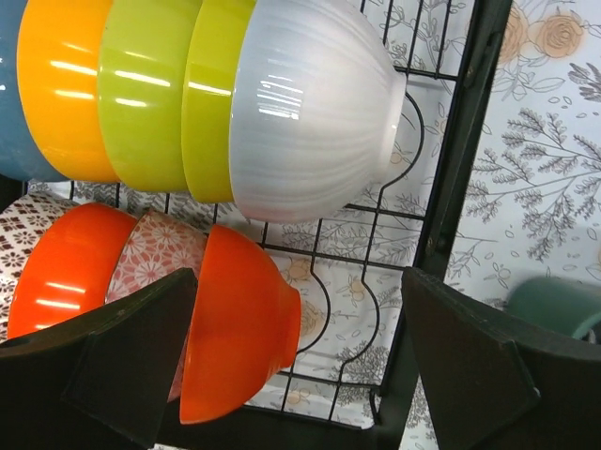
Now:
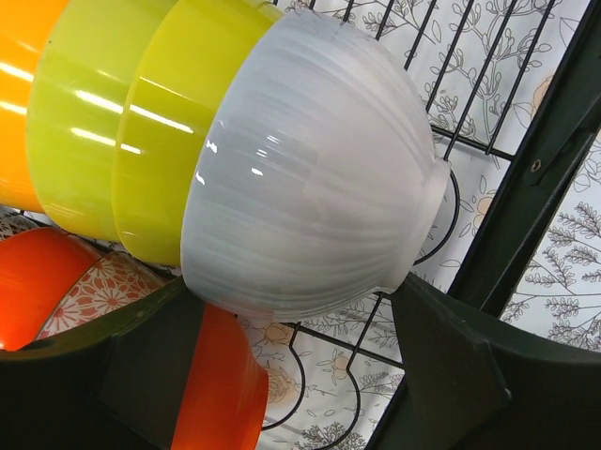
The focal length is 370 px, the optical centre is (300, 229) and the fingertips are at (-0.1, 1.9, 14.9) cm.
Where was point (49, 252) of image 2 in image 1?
[100, 219]
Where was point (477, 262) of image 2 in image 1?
[445, 171]
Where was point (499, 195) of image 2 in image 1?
[452, 110]
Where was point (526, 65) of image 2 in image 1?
[453, 7]
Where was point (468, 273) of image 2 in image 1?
[440, 181]
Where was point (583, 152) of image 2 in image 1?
[497, 48]
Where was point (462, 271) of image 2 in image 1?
[436, 181]
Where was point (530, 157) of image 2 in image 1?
[467, 70]
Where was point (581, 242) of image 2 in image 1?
[530, 140]
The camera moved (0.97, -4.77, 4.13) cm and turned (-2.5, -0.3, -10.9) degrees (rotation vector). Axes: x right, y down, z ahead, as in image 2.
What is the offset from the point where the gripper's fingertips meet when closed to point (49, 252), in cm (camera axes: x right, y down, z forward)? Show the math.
In image 1: (100, 219)
Lens distortion: small
With the camera's turn undone = (100, 219) rotated by (2.5, 0.3, 10.9) degrees = (109, 165)
Parallax in y = 165 - 252 = -87 px
Pixels from centre = 165 - 229 = -64 px
Depth = (focal length · move down - pixels from centre · move ahead) / parallax = (370 · (-4.77) - (-64) · 4.13) / (-87) = (-1764.9 - (-264.32)) / (-87) = -1500.58 / (-87) = 17.2 cm
Right of the camera ≈ -11.9 cm
Down from the camera ≈ 1.1 cm
Offset = (right, down, depth) - fingertips = (-11.9, 1.1, 17.2) - (-0.1, 1.9, 14.9) = (-11.8, -0.8, 2.3) cm
Between the fingers? no
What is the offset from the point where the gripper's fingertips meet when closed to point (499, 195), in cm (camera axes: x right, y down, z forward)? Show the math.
In image 1: (452, 110)
Lens distortion: small
With the camera's turn undone = (452, 110) rotated by (2.5, 0.3, 10.9) degrees = (478, 124)
Parallax in y = 124 - 195 = -71 px
Pixels from centre = 124 - 229 = -105 px
Depth = (focal length · move down - pixels from centre · move ahead) / parallax = (370 · (-4.77) - (-105) · 4.13) / (-71) = (-1764.9 - (-433.65)) / (-71) = -1331.25 / (-71) = 18.8 cm
Right of the camera = (x - centre x) · depth / focal length = (499 - 300) · 18.8 / 370 = 10.1 cm
Down from the camera = (y - centre y) · depth / focal length = (195 - 229) · 18.8 / 370 = -1.7 cm
Offset = (right, down, depth) - fingertips = (10.1, -1.7, 18.8) - (-0.1, 1.9, 14.9) = (10.2, -3.6, 3.9) cm
Between the fingers? no
